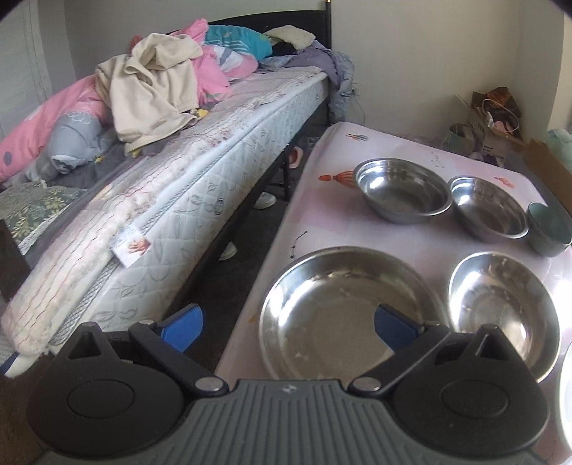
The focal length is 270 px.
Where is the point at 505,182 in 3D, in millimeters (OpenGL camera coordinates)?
(548, 153, -492)

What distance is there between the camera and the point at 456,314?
0.885 feet

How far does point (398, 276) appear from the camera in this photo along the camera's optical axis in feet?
0.950

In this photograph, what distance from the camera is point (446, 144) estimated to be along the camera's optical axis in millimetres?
1493

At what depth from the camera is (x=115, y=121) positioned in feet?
2.034

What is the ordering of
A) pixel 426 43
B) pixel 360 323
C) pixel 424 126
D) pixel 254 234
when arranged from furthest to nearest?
1. pixel 424 126
2. pixel 426 43
3. pixel 254 234
4. pixel 360 323

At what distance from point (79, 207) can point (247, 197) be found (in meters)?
0.520

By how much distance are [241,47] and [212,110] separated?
2.541 feet

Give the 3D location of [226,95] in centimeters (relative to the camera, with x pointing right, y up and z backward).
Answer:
(-22.8, 55.0, -86.5)

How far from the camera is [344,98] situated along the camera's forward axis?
155.2 centimetres

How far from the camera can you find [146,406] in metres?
0.047

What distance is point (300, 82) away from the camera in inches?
40.85

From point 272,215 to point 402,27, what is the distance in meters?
1.546

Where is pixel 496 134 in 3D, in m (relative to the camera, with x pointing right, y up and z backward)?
(1.215, 0.636, -1.097)

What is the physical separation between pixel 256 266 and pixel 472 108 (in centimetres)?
173.0

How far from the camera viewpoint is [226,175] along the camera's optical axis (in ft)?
2.247

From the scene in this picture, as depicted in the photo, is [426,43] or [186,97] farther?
[426,43]

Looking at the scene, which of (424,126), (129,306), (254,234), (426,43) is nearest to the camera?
(129,306)

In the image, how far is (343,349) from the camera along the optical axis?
26.3cm

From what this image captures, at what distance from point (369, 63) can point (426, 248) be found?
67.75 inches

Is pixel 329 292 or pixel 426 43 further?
pixel 426 43

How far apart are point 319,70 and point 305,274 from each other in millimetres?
1352

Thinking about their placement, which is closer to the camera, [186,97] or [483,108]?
[186,97]
